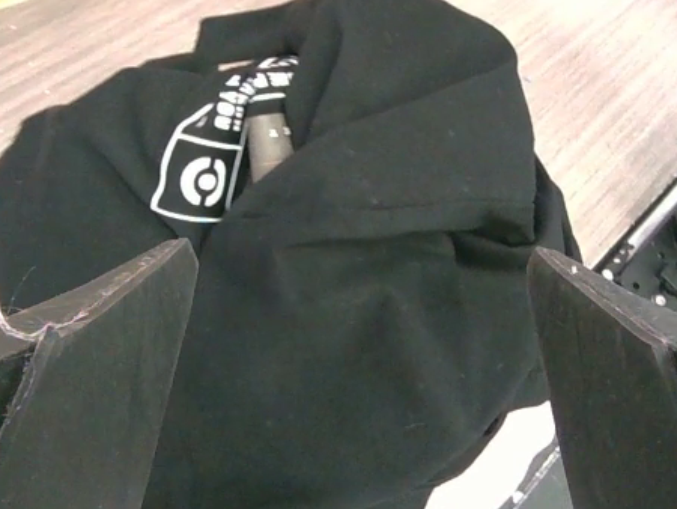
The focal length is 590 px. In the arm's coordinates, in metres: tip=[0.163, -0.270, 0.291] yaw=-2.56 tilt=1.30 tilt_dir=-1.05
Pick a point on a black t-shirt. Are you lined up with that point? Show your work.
Black t-shirt: pixel (360, 345)
Going straight down, the gripper lands at: (322, 310)
Gap right in the image ≈ 0.015 m
Gap up in the image ≈ -0.010 m
Image right, in the arm's axes = (cos(yaw), sin(yaw)) = (cos(-2.56), sin(-2.56)) = (-0.836, -0.549)
Image up, in the arm's axes = (-sin(yaw), cos(yaw)) = (0.549, -0.836)
Move = gap right × image right + gap up × image up = 0.015 × (-0.836, -0.549) + (-0.010) × (0.549, -0.836) = (-0.018, 0.000) m
Goal = tip + move = (0.163, -0.270) + (-0.018, 0.000) = (0.145, -0.270) m
Length of the move = √((-0.018)² + 0.000²) = 0.018 m
Lined up (within 0.02 m)? 0.018 < 0.02, so yes
